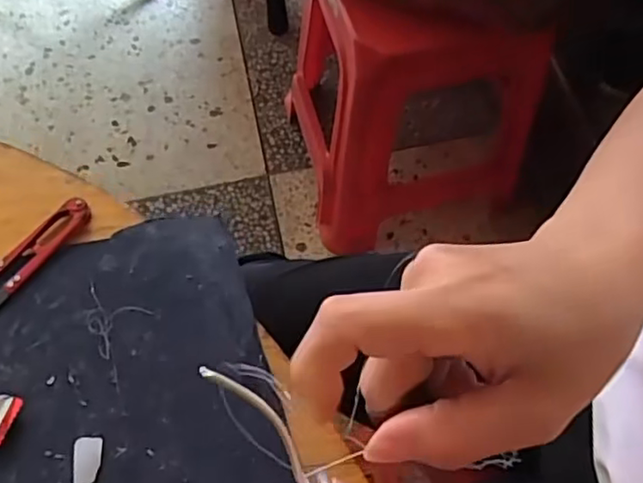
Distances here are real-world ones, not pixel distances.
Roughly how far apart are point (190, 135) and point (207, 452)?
39.22 inches

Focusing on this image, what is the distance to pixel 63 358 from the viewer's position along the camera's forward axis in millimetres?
350

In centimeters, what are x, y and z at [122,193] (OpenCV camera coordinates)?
(-38.9, -9.5, 118.2)

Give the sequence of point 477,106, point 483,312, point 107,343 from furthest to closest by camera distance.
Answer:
point 477,106
point 107,343
point 483,312

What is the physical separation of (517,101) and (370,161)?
25.3 centimetres

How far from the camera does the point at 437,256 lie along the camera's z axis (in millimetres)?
203

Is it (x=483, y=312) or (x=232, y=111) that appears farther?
(x=232, y=111)

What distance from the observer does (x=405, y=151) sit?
4.007ft

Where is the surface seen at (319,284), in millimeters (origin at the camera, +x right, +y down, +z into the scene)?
(-2, 37, 549)

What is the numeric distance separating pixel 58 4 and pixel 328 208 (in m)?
0.835

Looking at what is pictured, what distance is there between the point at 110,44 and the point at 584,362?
1348 millimetres

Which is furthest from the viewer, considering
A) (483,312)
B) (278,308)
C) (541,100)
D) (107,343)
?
(541,100)

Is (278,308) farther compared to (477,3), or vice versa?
(477,3)

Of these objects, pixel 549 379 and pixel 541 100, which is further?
pixel 541 100

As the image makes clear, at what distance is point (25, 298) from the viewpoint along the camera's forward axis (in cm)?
36.5

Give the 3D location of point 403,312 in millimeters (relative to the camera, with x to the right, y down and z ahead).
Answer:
(24, 21, 185)

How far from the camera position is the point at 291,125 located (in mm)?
1245

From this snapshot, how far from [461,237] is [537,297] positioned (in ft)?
3.327

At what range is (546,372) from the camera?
0.636 ft

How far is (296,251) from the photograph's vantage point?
1.143 metres

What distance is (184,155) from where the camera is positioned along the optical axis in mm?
1222

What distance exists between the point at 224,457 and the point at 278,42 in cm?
115.9

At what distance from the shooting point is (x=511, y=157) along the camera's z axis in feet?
3.372
